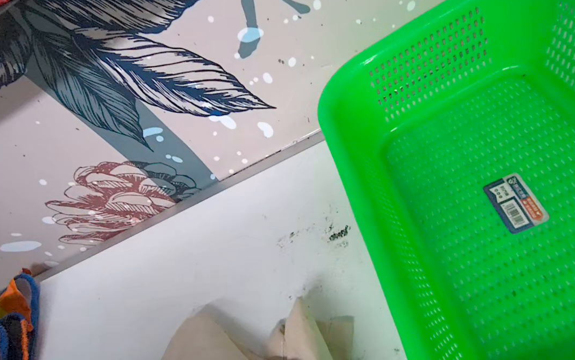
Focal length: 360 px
Which sits closer to the camera, the surface at (217, 171) or the surface at (568, 170), in this frame? -> the surface at (568, 170)
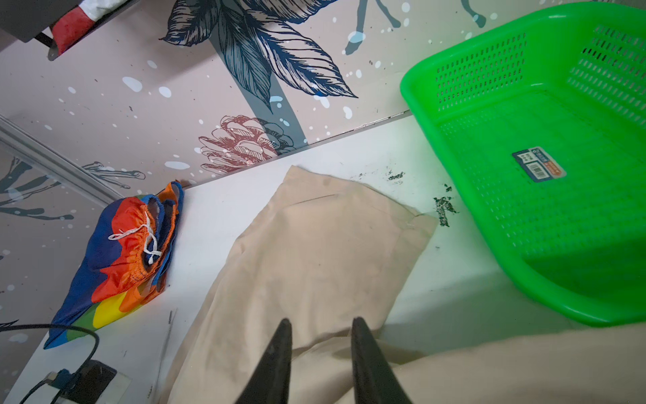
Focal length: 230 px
Which sits closer to the camera, the surface at (497, 40) or the surface at (61, 227), in this frame? -> the surface at (497, 40)
